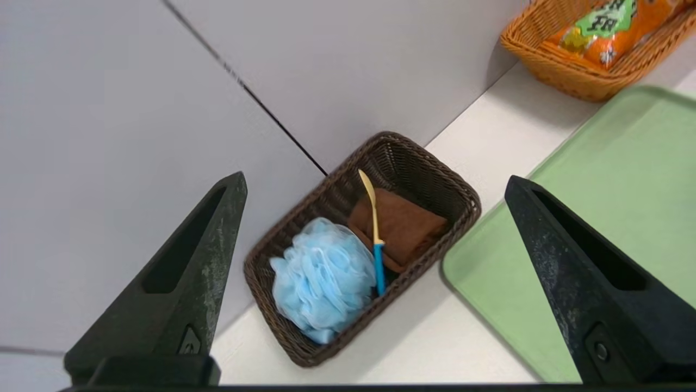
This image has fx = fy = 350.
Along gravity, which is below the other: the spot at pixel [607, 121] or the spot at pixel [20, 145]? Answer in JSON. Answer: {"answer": "spot at pixel [607, 121]"}
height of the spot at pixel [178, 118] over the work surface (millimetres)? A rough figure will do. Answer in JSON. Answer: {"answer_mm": 319}
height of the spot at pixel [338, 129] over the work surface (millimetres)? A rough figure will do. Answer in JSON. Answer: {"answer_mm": 160}
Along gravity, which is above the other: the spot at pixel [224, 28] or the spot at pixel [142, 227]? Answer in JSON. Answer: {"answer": "spot at pixel [224, 28]"}
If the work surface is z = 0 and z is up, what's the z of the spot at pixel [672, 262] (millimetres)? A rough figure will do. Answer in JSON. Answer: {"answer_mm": 0}
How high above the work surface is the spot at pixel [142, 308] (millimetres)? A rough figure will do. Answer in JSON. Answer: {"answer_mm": 433}
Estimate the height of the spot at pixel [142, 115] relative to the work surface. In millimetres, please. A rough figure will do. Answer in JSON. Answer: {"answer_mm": 344}
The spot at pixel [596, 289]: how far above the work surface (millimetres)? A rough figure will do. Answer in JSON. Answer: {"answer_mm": 387}
